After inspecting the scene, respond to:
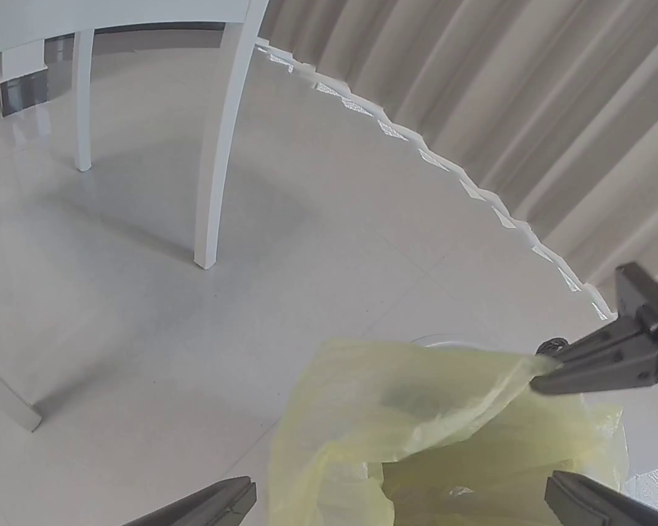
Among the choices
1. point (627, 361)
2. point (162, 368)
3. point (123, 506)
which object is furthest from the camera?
point (162, 368)

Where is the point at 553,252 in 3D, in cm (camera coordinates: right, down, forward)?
(90.2, -7.3, 111.2)

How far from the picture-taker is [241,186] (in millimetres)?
707

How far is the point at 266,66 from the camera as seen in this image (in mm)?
1412

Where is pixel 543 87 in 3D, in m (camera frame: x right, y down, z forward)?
(0.730, -0.680, 0.940)

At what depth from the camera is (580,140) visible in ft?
2.925

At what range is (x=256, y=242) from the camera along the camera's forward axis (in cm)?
60.2

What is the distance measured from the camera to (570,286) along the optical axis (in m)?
1.004

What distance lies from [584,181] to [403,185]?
0.687m

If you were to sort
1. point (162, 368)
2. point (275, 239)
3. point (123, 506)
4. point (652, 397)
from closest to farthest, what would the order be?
point (123, 506) < point (162, 368) < point (275, 239) < point (652, 397)

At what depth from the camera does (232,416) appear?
1.227 feet

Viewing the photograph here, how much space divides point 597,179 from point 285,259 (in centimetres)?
110.1

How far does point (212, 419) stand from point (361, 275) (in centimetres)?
38.2

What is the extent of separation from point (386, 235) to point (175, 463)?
0.618 m

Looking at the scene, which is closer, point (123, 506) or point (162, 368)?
point (123, 506)

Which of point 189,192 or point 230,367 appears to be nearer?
point 230,367

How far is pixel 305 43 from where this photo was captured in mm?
1479

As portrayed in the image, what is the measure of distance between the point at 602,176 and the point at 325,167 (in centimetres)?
95.2

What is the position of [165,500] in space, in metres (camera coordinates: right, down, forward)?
(-0.193, 0.246, 0.278)

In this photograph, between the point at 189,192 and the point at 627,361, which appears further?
the point at 189,192

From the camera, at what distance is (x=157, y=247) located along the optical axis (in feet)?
1.711

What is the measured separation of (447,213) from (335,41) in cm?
101.8

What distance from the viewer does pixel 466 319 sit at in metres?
0.647
